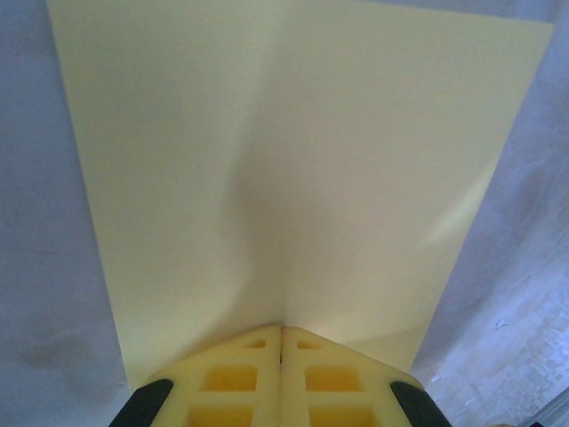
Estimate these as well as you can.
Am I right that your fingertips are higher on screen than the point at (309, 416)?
yes
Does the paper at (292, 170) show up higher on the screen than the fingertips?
yes
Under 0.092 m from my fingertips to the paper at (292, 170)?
yes
